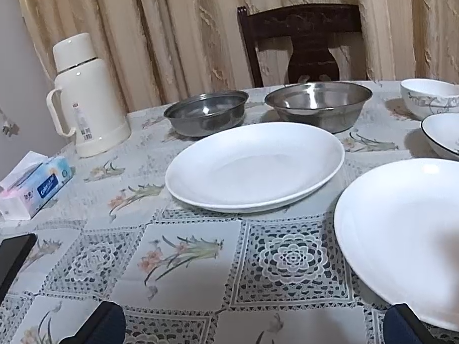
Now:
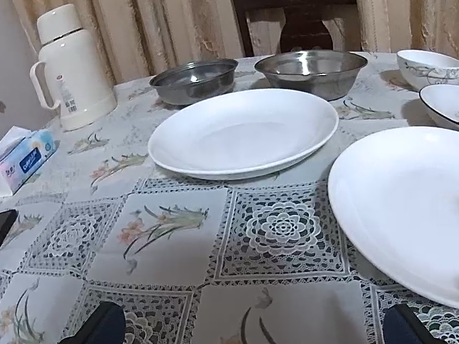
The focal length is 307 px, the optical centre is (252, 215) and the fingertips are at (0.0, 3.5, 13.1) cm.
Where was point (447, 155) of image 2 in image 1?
[447, 185]
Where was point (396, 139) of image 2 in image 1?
[398, 172]
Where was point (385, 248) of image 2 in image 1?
[386, 276]
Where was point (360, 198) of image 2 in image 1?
[364, 229]
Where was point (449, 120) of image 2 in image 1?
[449, 151]
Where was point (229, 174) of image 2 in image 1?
[243, 208]
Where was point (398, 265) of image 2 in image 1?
[397, 292]
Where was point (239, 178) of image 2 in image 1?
[252, 211]
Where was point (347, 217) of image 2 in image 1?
[352, 248]
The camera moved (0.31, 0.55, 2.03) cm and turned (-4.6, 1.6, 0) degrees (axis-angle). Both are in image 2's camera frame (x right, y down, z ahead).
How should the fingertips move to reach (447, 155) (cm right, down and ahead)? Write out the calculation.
In image 1: (447, 185)
Lens distortion: too large to triangulate
Depth ≈ 24.2 cm
Right of the camera ≈ 18.3 cm
Down from the camera ≈ -5.6 cm
Offset = (right, down, depth) − fingertips = (18.3, -5.6, 24.2) − (0.0, 3.5, 13.1) = (18.3, -9.1, 11.1) cm
Between the fingers? no
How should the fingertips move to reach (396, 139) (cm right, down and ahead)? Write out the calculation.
In image 1: (398, 172)
Lens distortion: too large to triangulate
Depth ≈ 25.3 cm
Right of the camera ≈ 13.1 cm
Down from the camera ≈ -6.9 cm
Offset = (right, down, depth) − fingertips = (13.1, -6.9, 25.3) − (0.0, 3.5, 13.1) = (13.1, -10.4, 12.2) cm
Between the fingers? no
